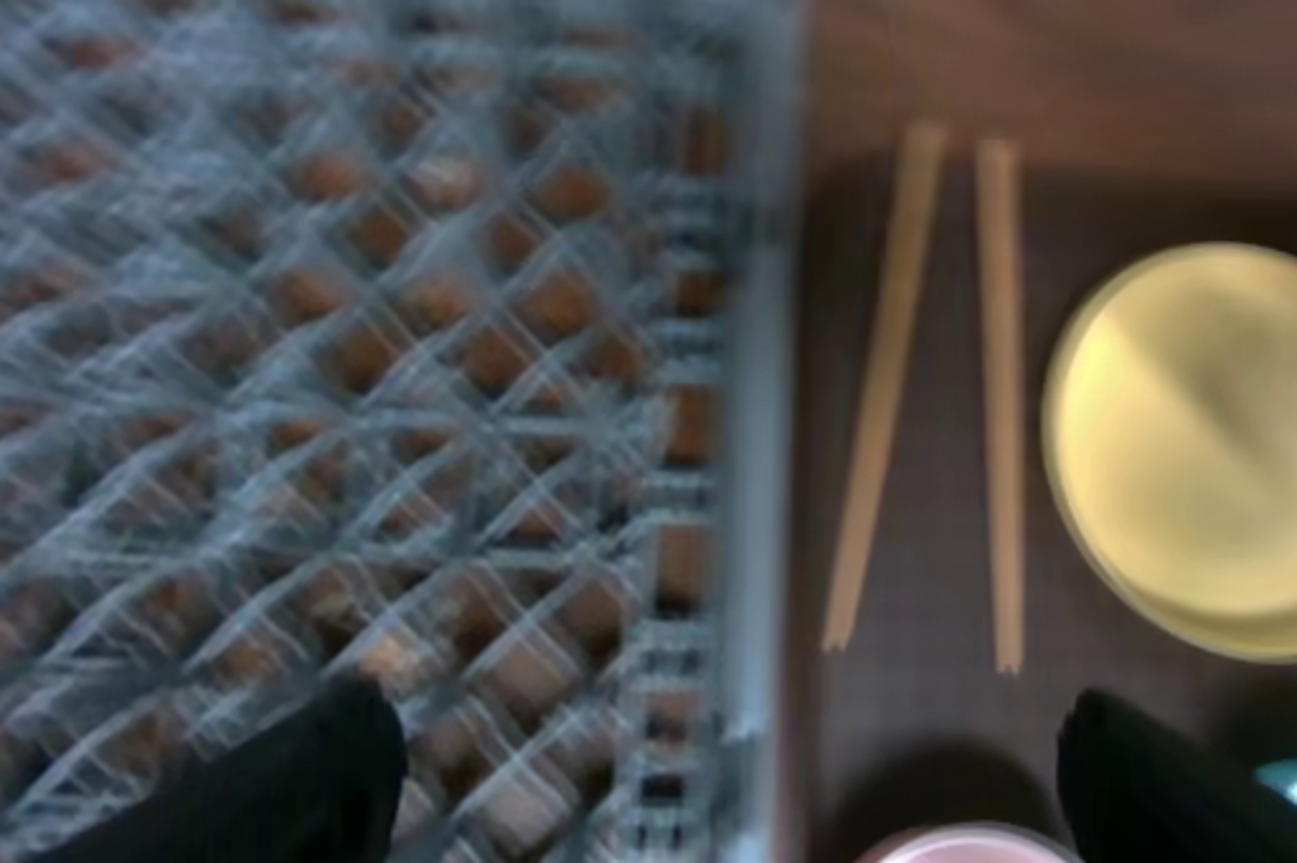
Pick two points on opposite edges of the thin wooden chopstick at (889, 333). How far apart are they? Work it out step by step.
Real size ≈ 25.5 cm
Endpoints: (833, 649), (928, 122)
Size in pixels = √((928 - 833)² + (649 - 122)²) = 535 px
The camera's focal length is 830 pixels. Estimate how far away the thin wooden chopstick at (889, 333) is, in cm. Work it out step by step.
Depth = focal length × real size / size in pixels = 830 × 25.5 / 535 = 39.6 cm
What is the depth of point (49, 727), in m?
0.312
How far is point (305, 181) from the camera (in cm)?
36.0
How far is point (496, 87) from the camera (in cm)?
37.1
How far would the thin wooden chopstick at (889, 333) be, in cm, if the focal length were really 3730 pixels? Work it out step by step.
Depth = focal length × real size / size in pixels = 3730 × 25.5 / 535 = 177.8 cm
